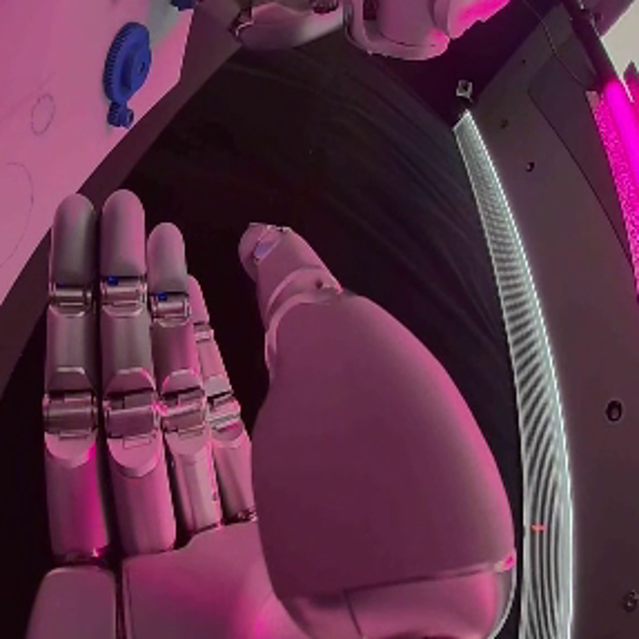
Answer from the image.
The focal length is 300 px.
Question: Tell me how far into the scene point [404, 92] sits, measured from the camera.
Answer: 7.9 ft

Question: Tell me how far into the scene point [292, 112] sits, measured from the camera.
Answer: 4.1 ft

Question: Tell me how far into the scene point [41, 192] sits, measured from the camera.
Answer: 0.5 ft

